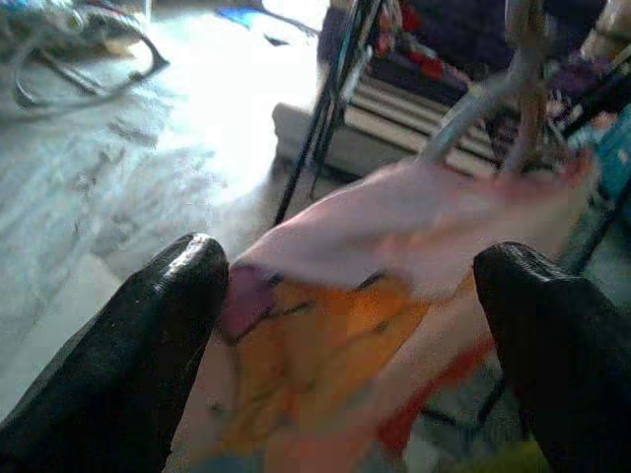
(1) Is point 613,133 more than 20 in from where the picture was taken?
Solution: Yes
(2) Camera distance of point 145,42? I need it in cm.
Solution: Around 139.2 cm
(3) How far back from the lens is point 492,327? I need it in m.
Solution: Around 0.096 m
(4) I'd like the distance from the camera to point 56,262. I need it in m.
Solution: Around 0.855 m
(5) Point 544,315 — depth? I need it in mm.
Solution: Around 72 mm
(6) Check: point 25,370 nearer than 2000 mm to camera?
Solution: Yes
